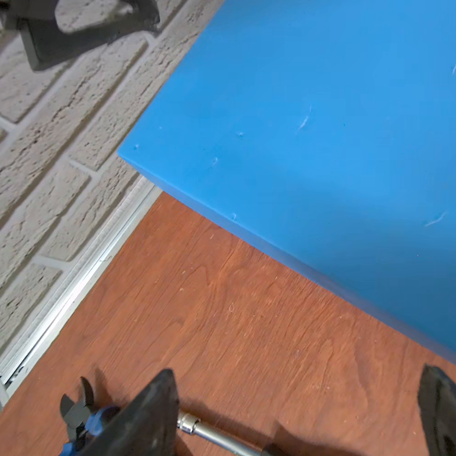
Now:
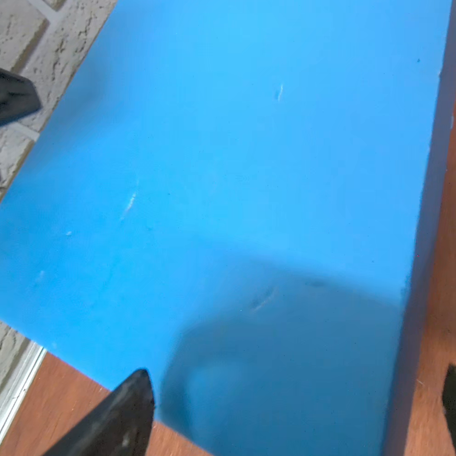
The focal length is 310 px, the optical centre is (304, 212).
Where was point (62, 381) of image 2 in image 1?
[147, 258]
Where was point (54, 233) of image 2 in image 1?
[231, 130]
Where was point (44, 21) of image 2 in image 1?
out of view
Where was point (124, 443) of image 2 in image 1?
on the gripper
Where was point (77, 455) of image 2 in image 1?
on the gripper
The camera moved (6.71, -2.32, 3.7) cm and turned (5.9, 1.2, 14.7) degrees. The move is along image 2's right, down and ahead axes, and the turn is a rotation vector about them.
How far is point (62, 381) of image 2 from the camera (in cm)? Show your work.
In image 1: (147, 258)
Lens distortion: small, but non-square pixels can throw off triangulation
Depth: about 27.8 cm
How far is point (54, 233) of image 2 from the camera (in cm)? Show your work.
In image 1: (231, 130)
Lens distortion: small, but non-square pixels can throw off triangulation
Depth: about 15.1 cm
